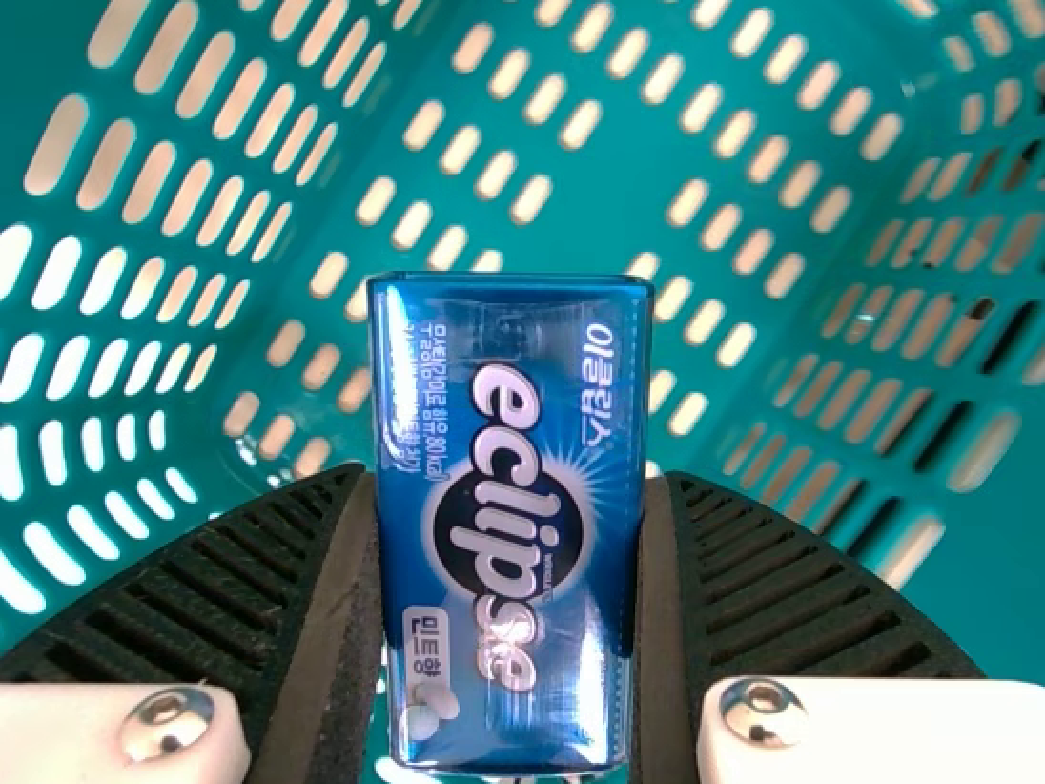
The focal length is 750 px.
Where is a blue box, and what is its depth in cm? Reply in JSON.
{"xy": [512, 378], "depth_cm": 10.4}
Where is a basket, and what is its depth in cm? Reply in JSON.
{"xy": [883, 191], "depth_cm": 32.5}
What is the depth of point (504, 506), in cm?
10.8
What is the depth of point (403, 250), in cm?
31.9
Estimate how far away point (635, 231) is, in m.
0.324
